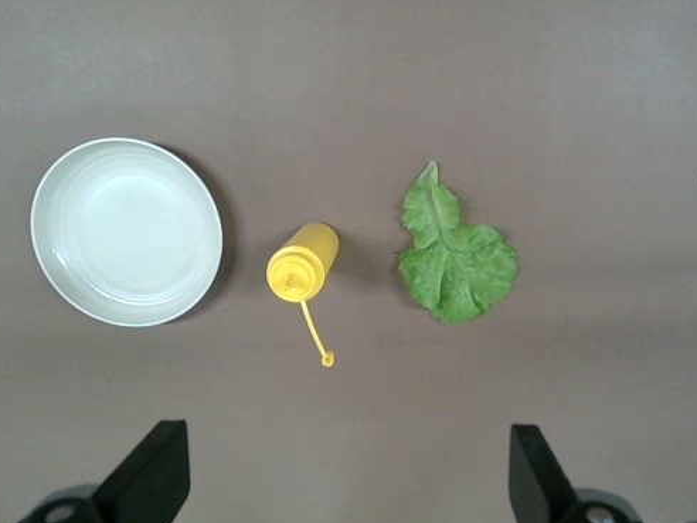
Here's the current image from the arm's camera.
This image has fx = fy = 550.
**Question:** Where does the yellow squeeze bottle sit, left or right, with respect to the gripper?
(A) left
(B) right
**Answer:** (A)

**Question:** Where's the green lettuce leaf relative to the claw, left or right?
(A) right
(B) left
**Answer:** (A)

